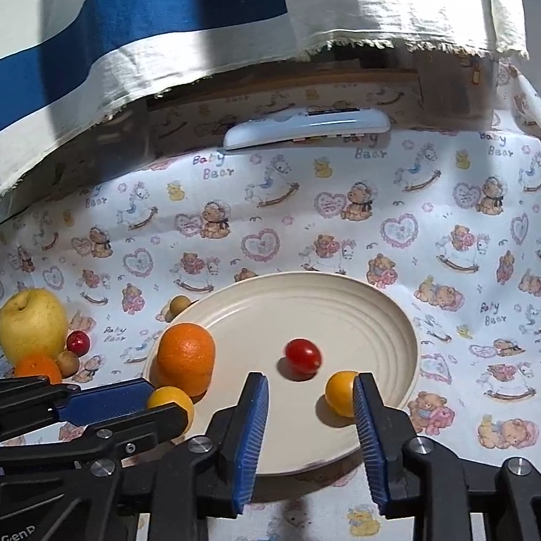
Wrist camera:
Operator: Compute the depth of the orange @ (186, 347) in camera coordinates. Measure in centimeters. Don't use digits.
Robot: Twenty centimetres
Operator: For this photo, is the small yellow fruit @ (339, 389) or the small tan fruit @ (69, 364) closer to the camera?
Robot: The small yellow fruit
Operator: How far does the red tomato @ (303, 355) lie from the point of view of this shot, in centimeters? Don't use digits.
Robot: Twenty-two centimetres
